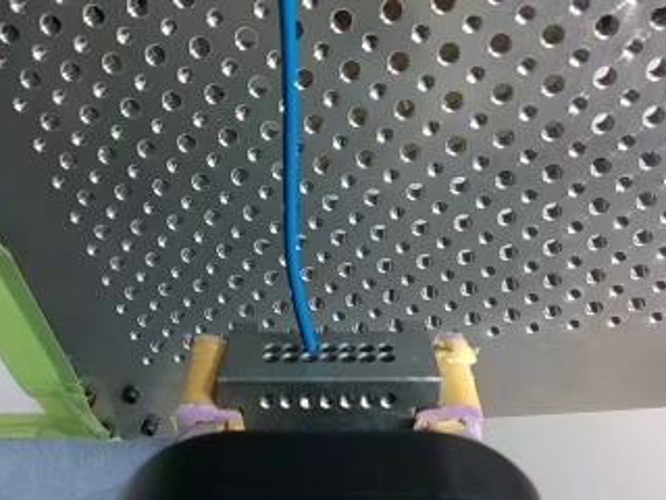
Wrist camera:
Query: How far is pixel (535, 86) to pixel (140, 80)? (in centimetres)
Result: 16.8 centimetres
Query: Need the farther of pixel (535, 86) and pixel (119, 255) from the camera.
Result: pixel (119, 255)
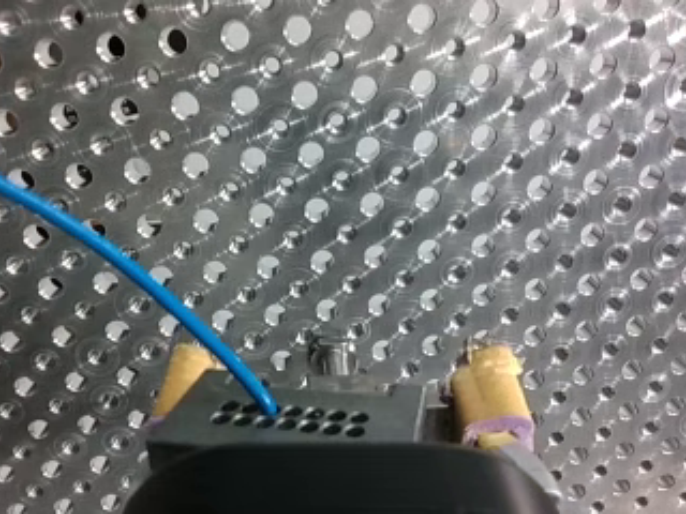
Query: How far is pixel (153, 382) to the small metal stub at (333, 356)? (in centimetres)
Result: 7.9 centimetres
Query: Need the farther of pixel (52, 422) and pixel (256, 50) from the camera.
Result: pixel (52, 422)
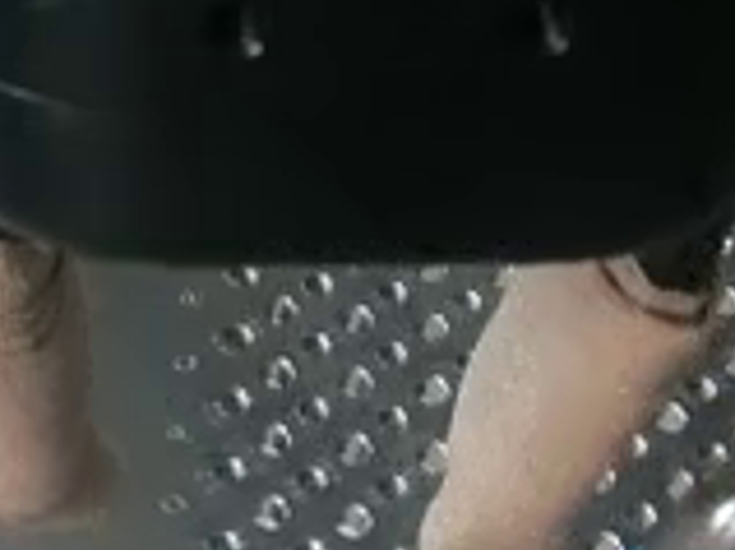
Query: How far is pixel (395, 372) to pixel (409, 432)? (in centimetres)
Result: 1.8 centimetres
Query: Need the farther of pixel (455, 321) and pixel (159, 547) from the camera.
Result: pixel (455, 321)
